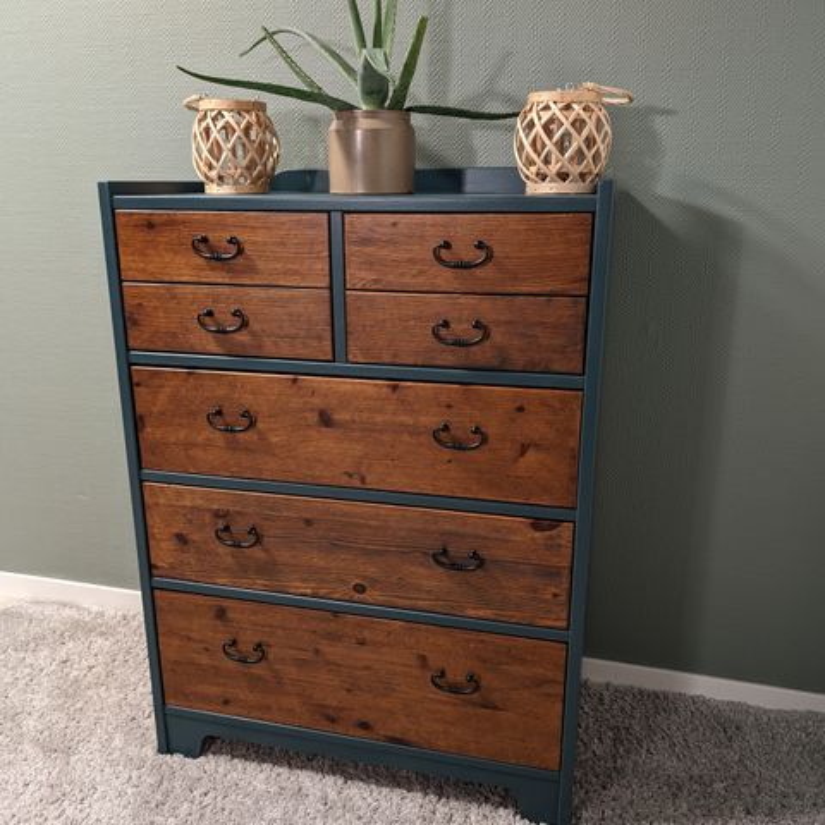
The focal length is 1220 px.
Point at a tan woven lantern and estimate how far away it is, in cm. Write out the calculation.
Pixel: (566, 138)
Edges: (528, 193), (600, 86)
Span in pixels = √((600 − 528)² + (193 − 86)²) = 129 px
Actual span ≈ 20.2 cm
Distance from the camera = focal length × actual span ÷ span in pixels = 1220 × 20.2 ÷ 129 = 191.0 cm
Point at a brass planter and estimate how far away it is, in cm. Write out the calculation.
Pixel: (372, 152)
Edges: (330, 160), (415, 145)
Span in pixels = √((415 − 330)² + (160 − 145)²) = 86 px
Actual span ≈ 14.2 cm
Distance from the camera = focal length × actual span ÷ span in pixels = 1220 × 14.2 ÷ 86 = 201.4 cm
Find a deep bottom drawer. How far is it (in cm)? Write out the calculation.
Pixel: (365, 678)
Edges: (162, 643), (561, 708)
Span in pixels = √((561 − 162)² + (708 − 643)²) = 404 px
Actual span ≈ 69.6 cm
Distance from the camera = focal length × actual span ÷ span in pixels = 1220 × 69.6 ÷ 404 = 210.2 cm
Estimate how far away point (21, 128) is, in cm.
248.4
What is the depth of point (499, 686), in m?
2.04
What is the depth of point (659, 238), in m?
2.21
